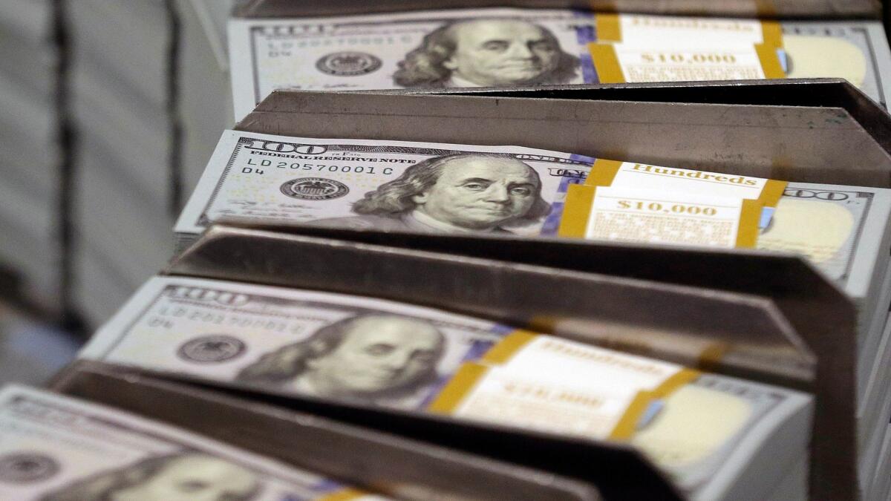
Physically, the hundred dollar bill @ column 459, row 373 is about 0.15 m in length.
